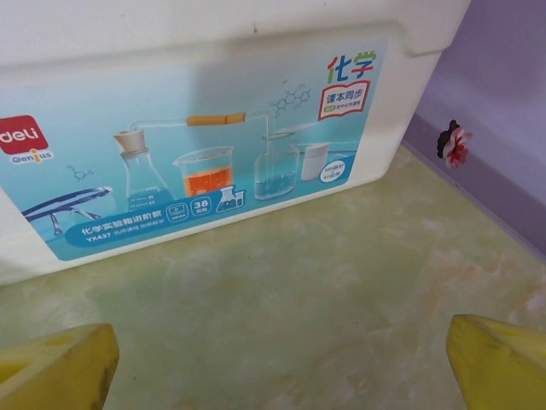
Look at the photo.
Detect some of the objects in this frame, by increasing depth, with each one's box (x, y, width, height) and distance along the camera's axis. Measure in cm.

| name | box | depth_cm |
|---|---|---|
| white plastic box | [0, 0, 470, 284] | 13.8 |
| red flower | [443, 127, 30, 41] | 33.1 |

